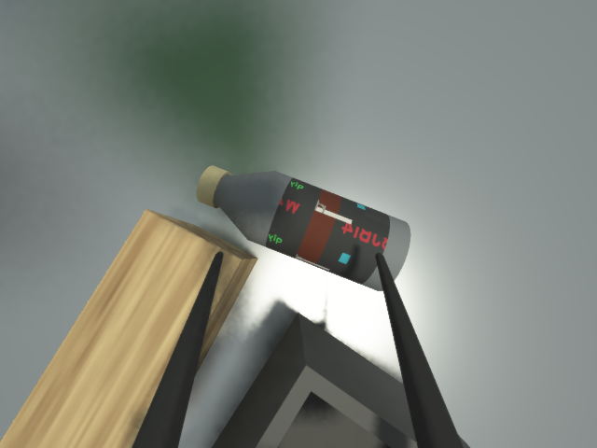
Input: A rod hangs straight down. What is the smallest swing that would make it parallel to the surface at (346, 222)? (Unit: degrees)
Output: 78 degrees
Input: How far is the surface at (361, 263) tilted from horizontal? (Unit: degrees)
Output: 33 degrees
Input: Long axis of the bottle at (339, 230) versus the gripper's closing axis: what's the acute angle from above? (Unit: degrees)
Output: 21 degrees
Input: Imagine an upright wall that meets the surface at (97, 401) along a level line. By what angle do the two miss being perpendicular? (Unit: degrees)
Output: 0 degrees
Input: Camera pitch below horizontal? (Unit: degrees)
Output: 82 degrees
